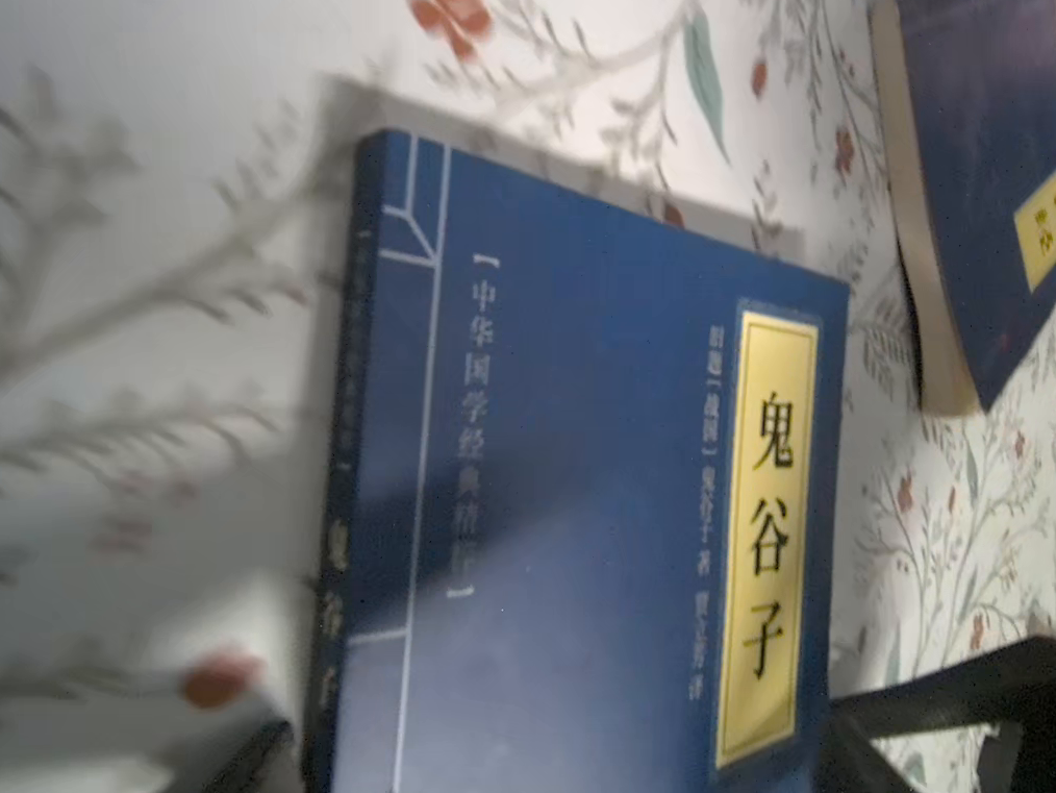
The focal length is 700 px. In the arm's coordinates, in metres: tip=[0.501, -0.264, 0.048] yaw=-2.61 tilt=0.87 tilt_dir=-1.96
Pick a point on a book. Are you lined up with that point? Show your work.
Book: at (556, 490)
Where the gripper would land if lowered straight down: (494, 718)
Error right in the picture ~ 0.012 m
Error up in the picture ~ 0.031 m
Picture right, in the arm's axes = (cos(yaw), sin(yaw)) = (cos(-2.61), sin(-2.61)) = (-0.862, -0.507)
Picture up, in the arm's axes = (-sin(yaw), cos(yaw)) = (0.507, -0.862)
Move = error right * picture right + error up * picture up = 0.012 * (-0.862, -0.507) + 0.031 * (0.507, -0.862) = (0.005, -0.033) m
Target = tip + move = (0.501, -0.264) + (0.005, -0.033) = (0.506, -0.297) m
Length of the move = sqrt(0.005**2 + (-0.033)**2) = 0.033 m
Lined up (within 0.02 m)? 0.033 >= 0.02, so no
